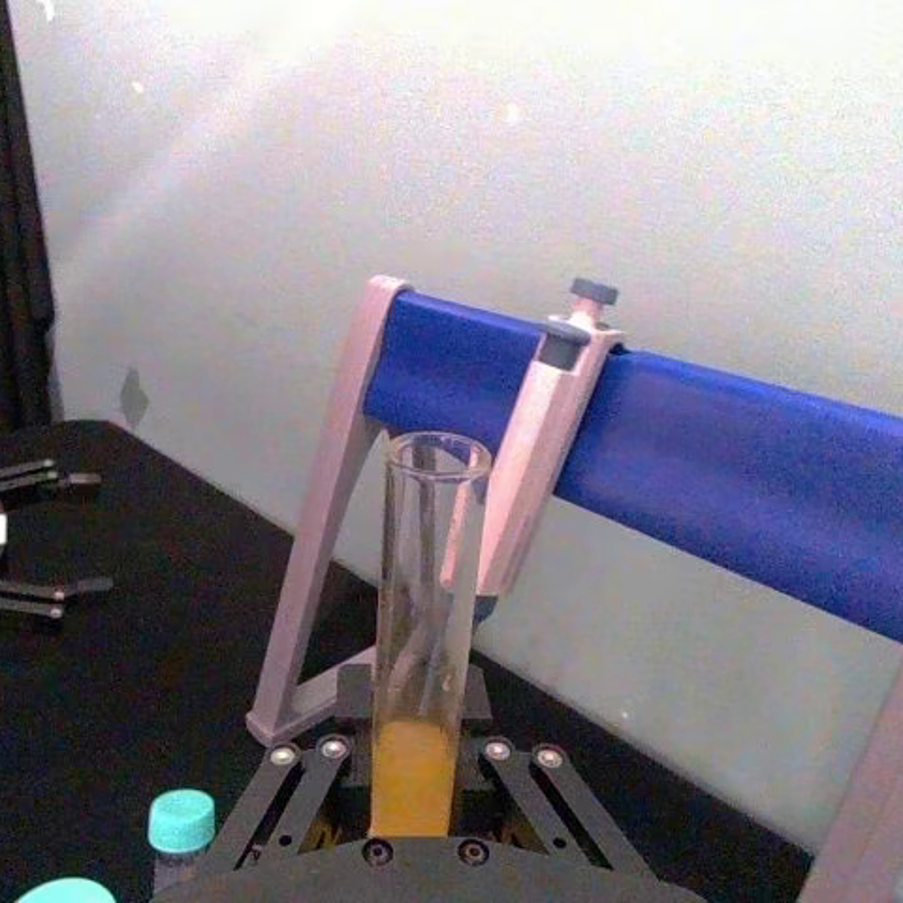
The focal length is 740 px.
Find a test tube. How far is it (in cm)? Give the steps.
Position in the image: (407, 629)
Edges: (378, 632), (468, 637)
Apparent span = √((468 - 378)² + (637 - 632)²) = 90 px
Physical span ≈ 1.5 cm
Distance = focal length × physical span / apparent span = 740 × 1.5 / 90 = 12.3 cm
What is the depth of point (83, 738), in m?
0.43
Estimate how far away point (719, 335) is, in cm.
37.7
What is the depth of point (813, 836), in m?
0.40
